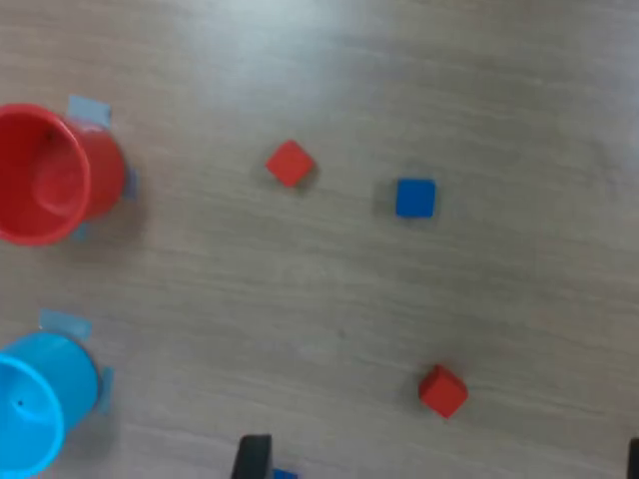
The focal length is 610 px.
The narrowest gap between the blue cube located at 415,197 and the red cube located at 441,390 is 11.7 cm.
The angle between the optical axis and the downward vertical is 12 deg.
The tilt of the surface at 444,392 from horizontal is 1 deg.
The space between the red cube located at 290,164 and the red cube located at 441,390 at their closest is 17.4 cm.
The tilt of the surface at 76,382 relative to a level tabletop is 83 deg.
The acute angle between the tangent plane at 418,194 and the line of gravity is 89 deg.
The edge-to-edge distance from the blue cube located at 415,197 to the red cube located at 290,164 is 6.0 cm.
